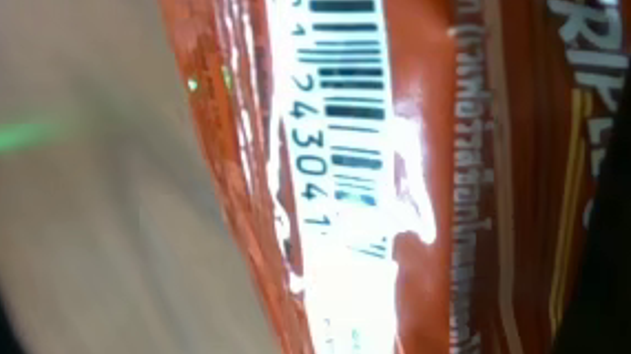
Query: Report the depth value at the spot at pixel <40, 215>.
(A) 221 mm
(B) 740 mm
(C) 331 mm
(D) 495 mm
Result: (A) 221 mm
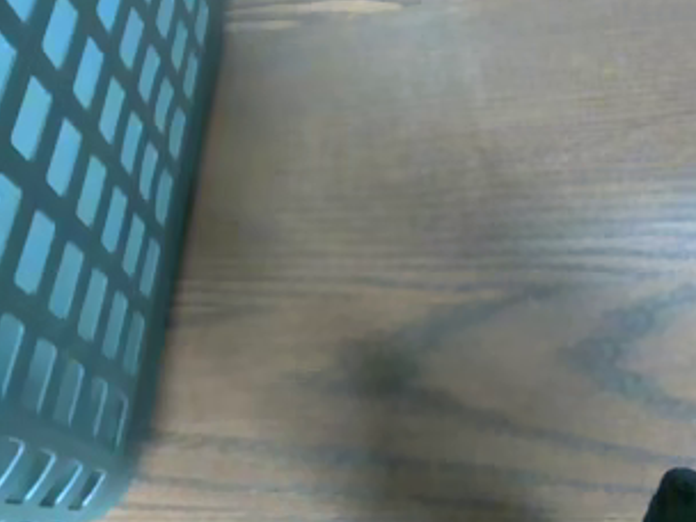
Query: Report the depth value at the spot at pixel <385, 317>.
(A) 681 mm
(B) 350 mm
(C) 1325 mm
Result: (B) 350 mm
